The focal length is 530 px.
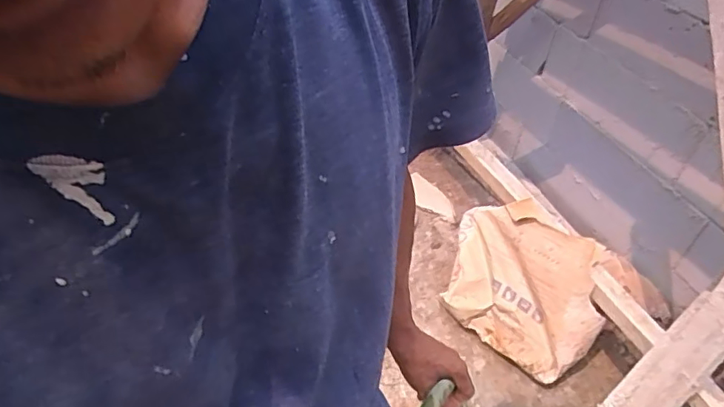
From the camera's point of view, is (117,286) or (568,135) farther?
(568,135)

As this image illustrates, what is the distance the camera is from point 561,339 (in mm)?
1279

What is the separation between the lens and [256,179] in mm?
228

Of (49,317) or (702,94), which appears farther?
(702,94)

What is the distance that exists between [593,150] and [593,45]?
0.304 metres

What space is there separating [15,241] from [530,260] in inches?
51.39

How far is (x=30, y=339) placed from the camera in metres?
0.185

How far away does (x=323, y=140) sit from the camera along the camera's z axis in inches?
9.67

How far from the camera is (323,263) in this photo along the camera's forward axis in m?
0.270

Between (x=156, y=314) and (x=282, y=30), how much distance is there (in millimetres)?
125

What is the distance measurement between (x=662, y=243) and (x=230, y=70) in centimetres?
146.5

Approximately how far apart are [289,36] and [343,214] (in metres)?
0.093

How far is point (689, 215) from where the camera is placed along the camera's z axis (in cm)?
130.1

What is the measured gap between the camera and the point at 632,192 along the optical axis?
58.06 inches

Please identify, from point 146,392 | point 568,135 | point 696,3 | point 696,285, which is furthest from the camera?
point 568,135

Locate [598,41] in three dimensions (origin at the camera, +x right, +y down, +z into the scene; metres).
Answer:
(0.644, -0.442, 1.449)

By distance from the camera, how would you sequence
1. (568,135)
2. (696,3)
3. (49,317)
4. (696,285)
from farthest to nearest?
(568,135) > (696,285) > (696,3) > (49,317)

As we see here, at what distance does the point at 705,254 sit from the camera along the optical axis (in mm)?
1254

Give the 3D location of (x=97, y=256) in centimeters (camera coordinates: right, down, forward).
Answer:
(-9.4, 1.9, 18.8)

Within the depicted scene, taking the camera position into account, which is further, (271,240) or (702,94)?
(702,94)

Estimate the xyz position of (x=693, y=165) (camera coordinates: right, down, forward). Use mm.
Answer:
(785, -90, 1261)

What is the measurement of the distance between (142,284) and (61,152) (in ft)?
0.201

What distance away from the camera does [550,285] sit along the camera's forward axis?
1308 millimetres
